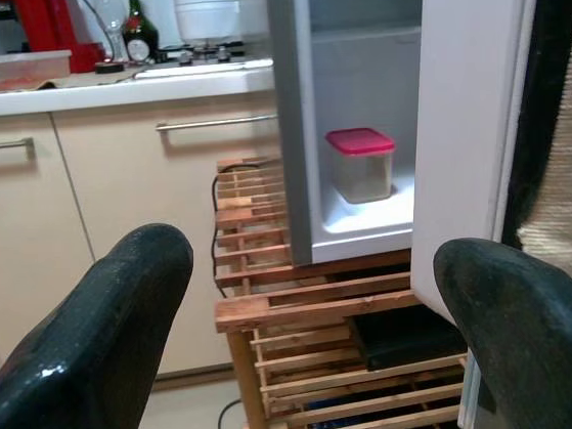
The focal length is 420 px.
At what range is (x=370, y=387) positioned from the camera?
0.54 metres

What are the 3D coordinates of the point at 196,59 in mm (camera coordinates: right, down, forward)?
(-179, -311, 826)

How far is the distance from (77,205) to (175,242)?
802 millimetres

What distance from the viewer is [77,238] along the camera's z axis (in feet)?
2.70

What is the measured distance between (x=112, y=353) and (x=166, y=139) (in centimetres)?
75.8

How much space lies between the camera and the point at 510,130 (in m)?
0.15

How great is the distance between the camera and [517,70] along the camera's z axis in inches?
5.46

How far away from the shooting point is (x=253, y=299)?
0.39 m

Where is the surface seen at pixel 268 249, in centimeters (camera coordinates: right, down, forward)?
(-2.0, 4.1, 47.3)

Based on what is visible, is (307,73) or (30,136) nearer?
(307,73)

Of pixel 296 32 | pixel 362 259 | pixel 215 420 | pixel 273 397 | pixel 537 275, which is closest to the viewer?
pixel 537 275

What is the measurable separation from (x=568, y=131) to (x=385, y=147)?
1.044ft

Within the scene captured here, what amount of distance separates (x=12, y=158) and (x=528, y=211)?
0.86m

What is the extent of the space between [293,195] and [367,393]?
0.31 m

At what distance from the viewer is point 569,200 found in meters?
0.14

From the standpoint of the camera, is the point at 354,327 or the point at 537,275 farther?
the point at 354,327

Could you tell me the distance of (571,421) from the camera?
0.197 feet

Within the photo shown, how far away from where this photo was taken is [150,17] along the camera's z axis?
3.475 feet

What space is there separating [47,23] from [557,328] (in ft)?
3.72

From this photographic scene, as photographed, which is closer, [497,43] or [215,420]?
[497,43]

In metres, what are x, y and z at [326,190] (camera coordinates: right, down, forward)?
(0.050, -0.028, 0.500)

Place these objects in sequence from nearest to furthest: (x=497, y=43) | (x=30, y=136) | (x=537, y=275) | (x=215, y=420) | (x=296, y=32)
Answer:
(x=537, y=275), (x=497, y=43), (x=296, y=32), (x=30, y=136), (x=215, y=420)

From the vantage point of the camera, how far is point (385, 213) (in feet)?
1.48
